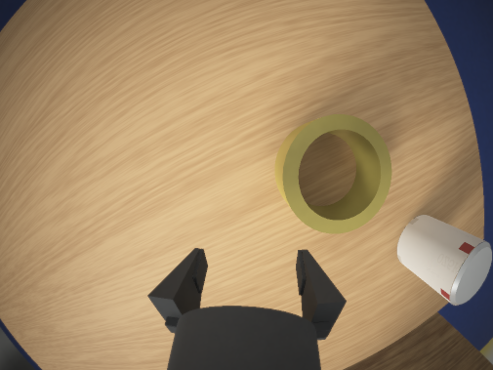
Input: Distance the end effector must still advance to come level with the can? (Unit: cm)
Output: 0.7 centimetres
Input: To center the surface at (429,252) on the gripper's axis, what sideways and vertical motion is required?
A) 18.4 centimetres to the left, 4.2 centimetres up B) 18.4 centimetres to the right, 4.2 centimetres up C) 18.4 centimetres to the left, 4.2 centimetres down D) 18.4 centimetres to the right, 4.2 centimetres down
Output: D
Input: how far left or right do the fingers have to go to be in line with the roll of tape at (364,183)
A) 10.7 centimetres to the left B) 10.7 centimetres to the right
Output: B
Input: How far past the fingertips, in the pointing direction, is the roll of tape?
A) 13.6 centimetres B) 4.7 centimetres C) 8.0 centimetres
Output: C
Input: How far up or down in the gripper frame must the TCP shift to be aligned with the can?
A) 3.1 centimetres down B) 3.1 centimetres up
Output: A
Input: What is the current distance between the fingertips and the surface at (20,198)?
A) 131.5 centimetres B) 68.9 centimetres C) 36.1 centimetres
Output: C
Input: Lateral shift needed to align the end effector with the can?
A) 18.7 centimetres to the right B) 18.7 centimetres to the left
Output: A
